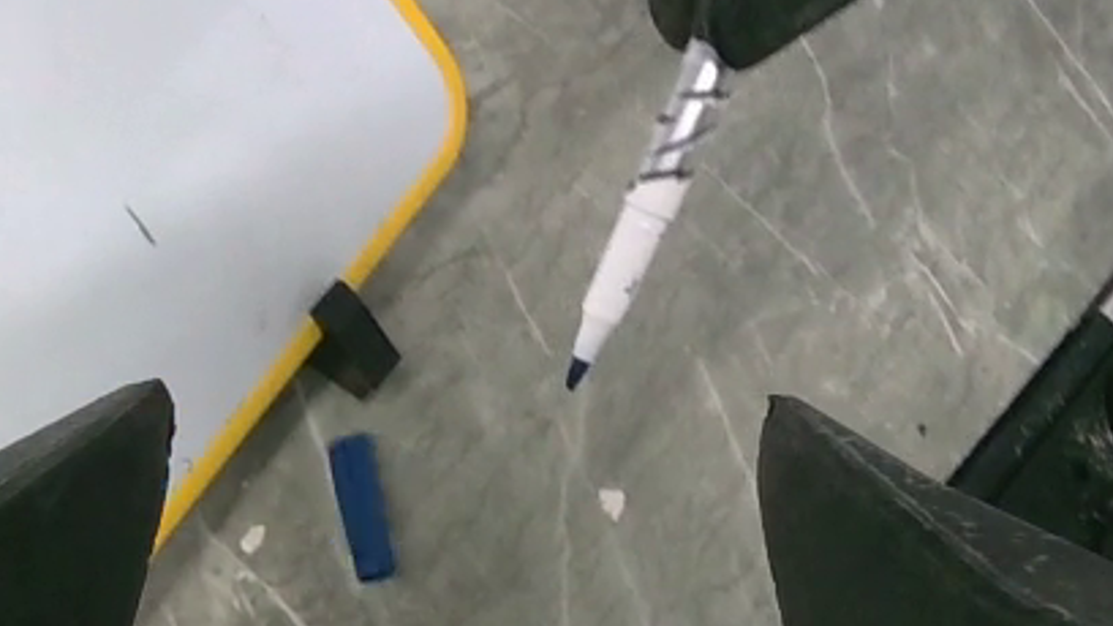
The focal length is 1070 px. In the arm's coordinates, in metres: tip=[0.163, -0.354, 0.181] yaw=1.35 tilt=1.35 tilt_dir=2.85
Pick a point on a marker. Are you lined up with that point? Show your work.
Marker: pixel (687, 121)
Where the gripper would land, going straight down: (317, 605)
Gap right in the image ≈ 0.037 m
Gap up in the image ≈ 0.055 m
Image right, in the arm's axes = (cos(yaw), sin(yaw)) = (cos(1.35), sin(1.35)) = (0.219, 0.976)
Image up, in the arm's axes = (-sin(yaw), cos(yaw)) = (-0.976, 0.219)
Move = gap right × image right + gap up × image up = 0.037 × (0.219, 0.976) + 0.055 × (-0.976, 0.219) = (-0.046, 0.048) m
New position = tip + move = (0.163, -0.354) + (-0.046, 0.048) = (0.117, -0.306) m
Length of the move = √((-0.046)² + 0.048²) = 0.066 m
Lined up (within 0.02 m)? 0.066 ≥ 0.02, so no
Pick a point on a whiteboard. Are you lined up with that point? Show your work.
Whiteboard: pixel (39, 85)
Where the gripper would land, going straight down: (317, 605)
Gap right in the image ≈ -0.082 m
Gap up in the image ≈ 0.095 m
Image right, in the arm's axes = (cos(yaw), sin(yaw)) = (cos(1.35), sin(1.35)) = (0.219, 0.976)
Image up, in the arm's axes = (-sin(yaw), cos(yaw)) = (-0.976, 0.219)
Move = gap right × image right + gap up × image up = -0.082 × (0.219, 0.976) + 0.095 × (-0.976, 0.219) = (-0.111, -0.059) m
New position = tip + move = (0.163, -0.354) + (-0.111, -0.059) = (0.052, -0.413) m
Length of the move = √((-0.111)² + (-0.059)²) = 0.126 m
Lined up (within 0.02 m)? 0.126 ≥ 0.02, so no
